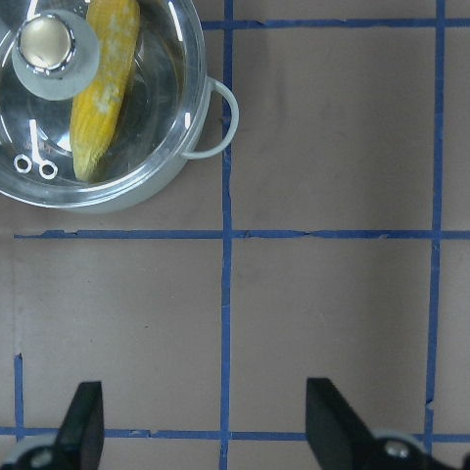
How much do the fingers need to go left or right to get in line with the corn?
Left by 6.5 centimeters.
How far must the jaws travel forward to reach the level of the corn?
28.9 centimeters.
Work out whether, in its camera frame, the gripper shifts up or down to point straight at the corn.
Up.
